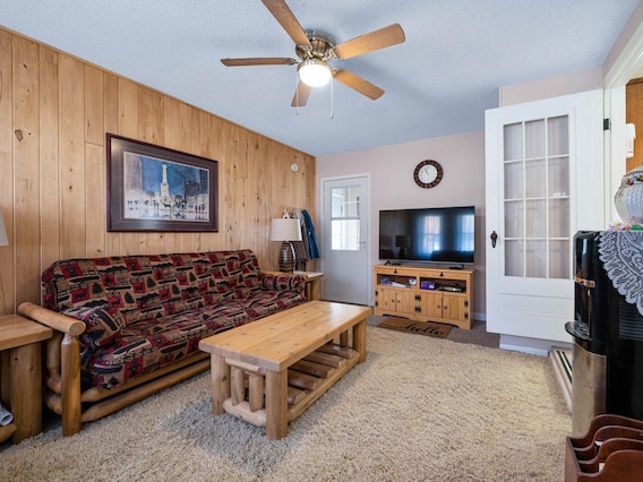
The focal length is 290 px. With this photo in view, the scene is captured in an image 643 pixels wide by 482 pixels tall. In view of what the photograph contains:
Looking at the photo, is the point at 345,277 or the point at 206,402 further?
the point at 345,277

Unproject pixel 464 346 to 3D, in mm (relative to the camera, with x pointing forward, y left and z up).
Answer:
(2675, -1340, -985)

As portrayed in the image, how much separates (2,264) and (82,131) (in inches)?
41.8

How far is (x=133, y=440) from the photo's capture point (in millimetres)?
1556

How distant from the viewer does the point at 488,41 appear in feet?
6.38

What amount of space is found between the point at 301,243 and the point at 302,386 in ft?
8.76

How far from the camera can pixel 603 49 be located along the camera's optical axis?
2004 millimetres

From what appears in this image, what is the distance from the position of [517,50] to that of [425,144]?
1.97 meters

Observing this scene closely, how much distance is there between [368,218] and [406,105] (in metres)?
1.85

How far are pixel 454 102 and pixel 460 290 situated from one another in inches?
79.9

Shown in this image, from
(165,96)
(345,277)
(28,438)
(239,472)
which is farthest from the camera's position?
(345,277)

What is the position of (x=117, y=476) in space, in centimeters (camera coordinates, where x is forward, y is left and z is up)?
(133, 88, -103)

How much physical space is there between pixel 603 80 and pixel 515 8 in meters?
1.15

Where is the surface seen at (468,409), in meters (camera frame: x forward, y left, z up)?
(1.72, -0.88, -1.01)

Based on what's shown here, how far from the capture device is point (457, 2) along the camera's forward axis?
1622 millimetres

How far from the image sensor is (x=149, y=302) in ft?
7.90

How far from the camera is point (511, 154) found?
2.52 meters

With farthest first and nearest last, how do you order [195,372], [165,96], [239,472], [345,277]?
[345,277]
[165,96]
[195,372]
[239,472]

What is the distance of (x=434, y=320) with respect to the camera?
348cm

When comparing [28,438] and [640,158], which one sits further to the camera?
[640,158]

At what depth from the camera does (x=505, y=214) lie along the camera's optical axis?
8.29ft

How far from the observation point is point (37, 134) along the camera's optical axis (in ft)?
6.97

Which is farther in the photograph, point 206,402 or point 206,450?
point 206,402
